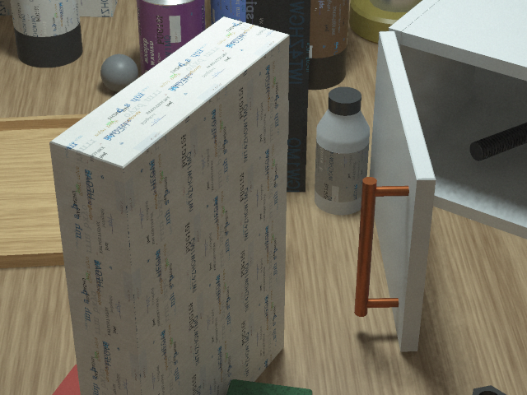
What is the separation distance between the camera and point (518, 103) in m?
1.224

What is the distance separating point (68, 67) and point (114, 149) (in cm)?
69.3

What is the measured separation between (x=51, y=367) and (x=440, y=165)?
44.1cm

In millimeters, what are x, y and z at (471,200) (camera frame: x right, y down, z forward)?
(197, 3, 1096)

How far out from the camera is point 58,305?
989 millimetres

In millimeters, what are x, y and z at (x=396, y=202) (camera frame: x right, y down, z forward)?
(109, 4, 945)

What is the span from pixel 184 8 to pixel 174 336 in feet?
1.803

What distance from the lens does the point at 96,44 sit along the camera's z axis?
137.8cm

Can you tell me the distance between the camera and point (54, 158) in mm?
676

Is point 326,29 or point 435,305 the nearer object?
point 435,305

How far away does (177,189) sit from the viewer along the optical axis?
71.1cm

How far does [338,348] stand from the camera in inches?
37.26

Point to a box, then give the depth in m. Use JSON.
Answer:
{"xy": [180, 219], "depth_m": 0.727}

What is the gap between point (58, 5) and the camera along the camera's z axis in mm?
1292

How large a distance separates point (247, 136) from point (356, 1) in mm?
664

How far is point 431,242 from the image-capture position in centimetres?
106.3

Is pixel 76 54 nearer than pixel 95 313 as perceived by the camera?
No

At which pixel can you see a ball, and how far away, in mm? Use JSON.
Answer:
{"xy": [118, 72], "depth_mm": 1258}

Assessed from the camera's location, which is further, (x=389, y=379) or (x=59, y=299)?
(x=59, y=299)
